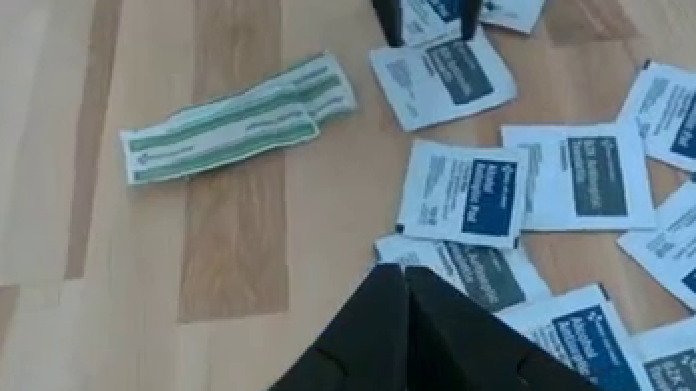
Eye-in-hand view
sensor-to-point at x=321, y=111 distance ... 30.6 centimeters
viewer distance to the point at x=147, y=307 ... 26.8 centimeters
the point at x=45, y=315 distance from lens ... 27.3 centimeters
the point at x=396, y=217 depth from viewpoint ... 27.4 centimeters
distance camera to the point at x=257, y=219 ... 28.2 centimeters
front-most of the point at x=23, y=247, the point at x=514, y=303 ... the point at x=514, y=303
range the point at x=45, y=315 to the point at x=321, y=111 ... 15.0 centimeters
